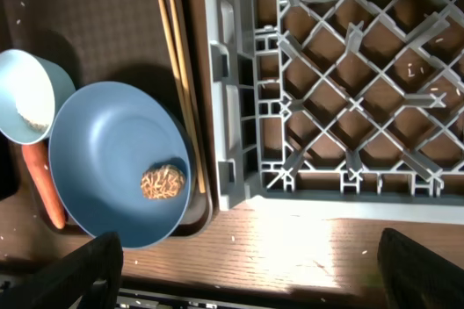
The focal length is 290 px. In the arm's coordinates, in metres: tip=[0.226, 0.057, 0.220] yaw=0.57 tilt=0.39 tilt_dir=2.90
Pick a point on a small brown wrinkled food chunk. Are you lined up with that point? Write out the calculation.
Small brown wrinkled food chunk: pixel (163, 180)
Going straight down, the gripper lands at: (310, 152)
Offset right in the picture ≈ -0.170 m
Offset up in the picture ≈ -0.039 m
Picture right, in the arm's axes = (cos(yaw), sin(yaw)) = (cos(0.57), sin(0.57)) = (0.842, 0.540)
Picture up, in the arm's axes = (-sin(yaw), cos(yaw)) = (-0.540, 0.842)
Move = offset right * picture right + offset up * picture up = -0.170 * (0.842, 0.540) + (-0.039) * (-0.540, 0.842) = (-0.122, -0.125) m
Target = tip + move = (0.226, 0.057) + (-0.122, -0.125) = (0.104, -0.068) m
Length of the move = sqrt((-0.122)^2 + (-0.125)^2) = 0.175 m
Lined up (within 0.02 m)? 0.175 >= 0.02, so no
